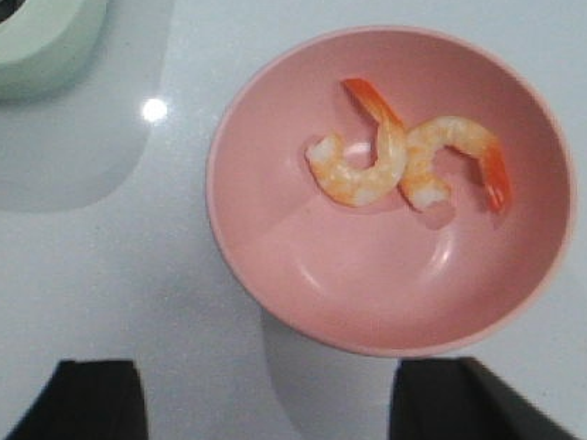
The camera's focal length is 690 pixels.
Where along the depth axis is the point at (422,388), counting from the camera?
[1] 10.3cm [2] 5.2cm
[1]
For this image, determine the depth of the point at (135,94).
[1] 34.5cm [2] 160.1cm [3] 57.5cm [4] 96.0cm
[1]
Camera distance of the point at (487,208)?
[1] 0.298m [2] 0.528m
[1]
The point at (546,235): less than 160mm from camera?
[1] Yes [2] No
[2]
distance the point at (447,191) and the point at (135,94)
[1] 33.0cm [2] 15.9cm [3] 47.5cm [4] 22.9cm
[2]
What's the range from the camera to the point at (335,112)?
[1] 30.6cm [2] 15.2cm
[1]
